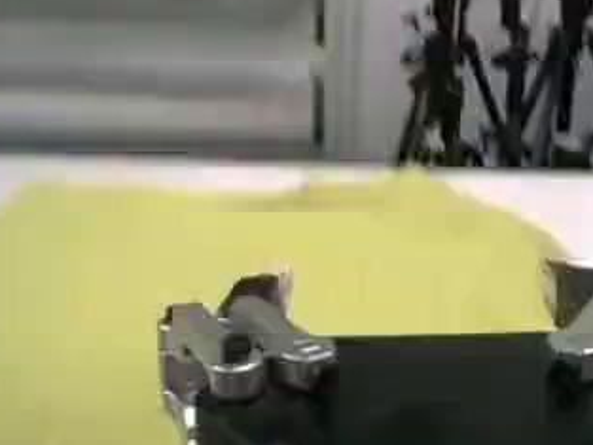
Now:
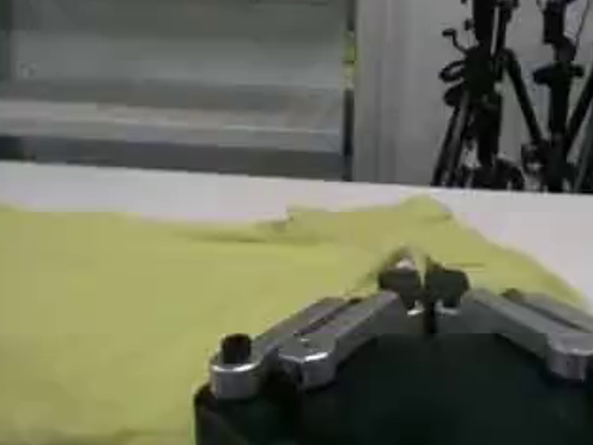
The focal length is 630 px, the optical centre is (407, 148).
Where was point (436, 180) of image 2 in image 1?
[401, 161]
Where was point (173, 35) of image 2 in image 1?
[133, 22]
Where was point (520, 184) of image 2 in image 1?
[481, 163]
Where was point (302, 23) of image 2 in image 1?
[264, 10]
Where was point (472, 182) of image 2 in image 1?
[434, 162]
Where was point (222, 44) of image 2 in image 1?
[184, 31]
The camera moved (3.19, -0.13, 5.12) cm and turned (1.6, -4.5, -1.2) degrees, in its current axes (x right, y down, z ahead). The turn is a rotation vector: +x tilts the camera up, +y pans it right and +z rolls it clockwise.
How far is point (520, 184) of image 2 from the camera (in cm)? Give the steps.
In image 1: (481, 163)
Lens distortion: small
With the camera's turn undone = (481, 163) rotated by (-1.6, 4.5, 1.2) degrees = (531, 183)
Shift in x = 531 − 520 = 11 px
Pixels from centre = 531 − 407 = 124 px
Depth = (focal length × move right − pixels from centre × move ahead) / shift = (630 × 3.19 − 124 × 5.12) / 11 = (2009.7 − 634.88) / 11 = 1374.82 / 11 = 125.0 cm
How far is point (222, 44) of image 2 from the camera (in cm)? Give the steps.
In image 1: (184, 31)
Lens distortion: small
With the camera's turn undone = (184, 31) rotated by (-1.6, 4.5, 1.2) degrees = (241, 48)
Shift in x = 241 − 222 = 19 px
Pixels from centre = 241 − 407 = -166 px
Depth = (focal length × move right − pixels from centre × move ahead) / shift = (630 × 3.19 − (-166) × 5.12) / 19 = (2009.7 − (-849.92)) / 19 = 2859.62 / 19 = 150.5 cm
